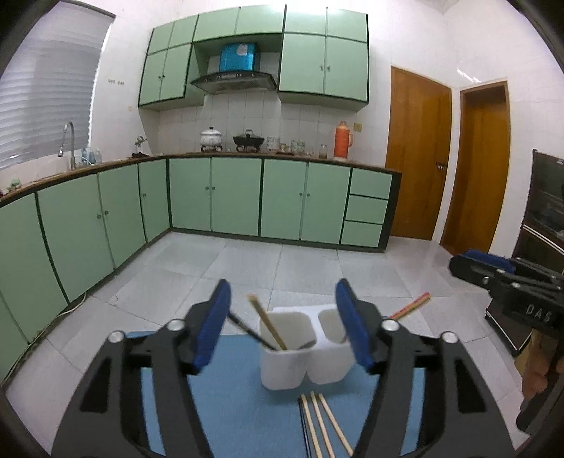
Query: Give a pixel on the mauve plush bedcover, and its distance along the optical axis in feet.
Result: can't see any mauve plush bedcover
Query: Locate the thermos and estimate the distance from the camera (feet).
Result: column 342, row 144, 5.4 ft
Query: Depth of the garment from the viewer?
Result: not in the image
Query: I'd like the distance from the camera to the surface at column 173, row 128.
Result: 7.0 ft
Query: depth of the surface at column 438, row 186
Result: 7.0 ft
